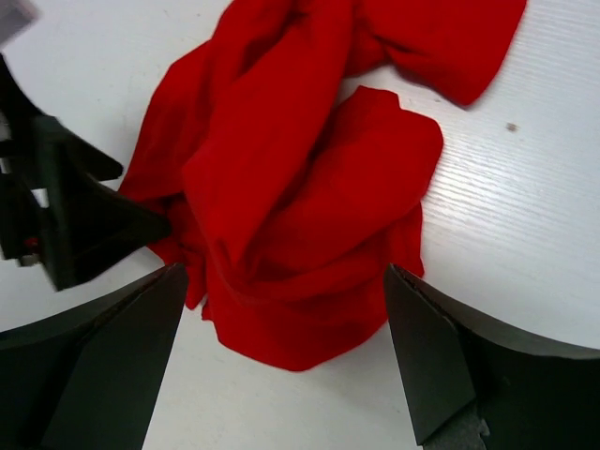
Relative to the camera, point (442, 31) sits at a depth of 25.4 cm.
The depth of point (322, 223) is 20.6 cm.
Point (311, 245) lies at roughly 20.9 cm from the camera.
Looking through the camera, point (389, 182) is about 22.8 cm away.
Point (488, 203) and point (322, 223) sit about 14.0 cm from each other.
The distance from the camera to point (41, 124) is 17.3 cm.
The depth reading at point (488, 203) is 26.6 cm.
